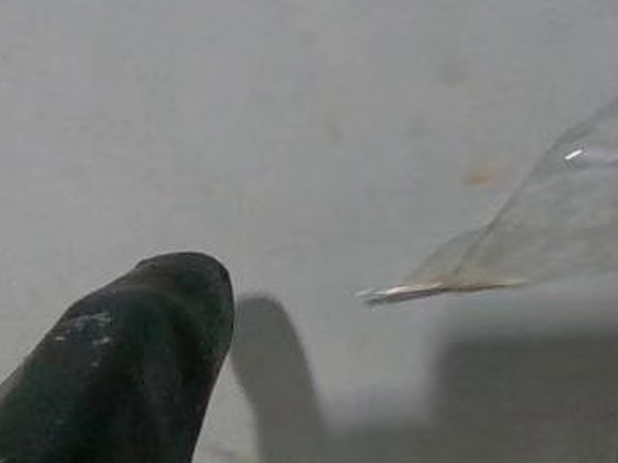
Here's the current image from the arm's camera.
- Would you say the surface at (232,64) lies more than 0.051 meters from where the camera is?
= yes
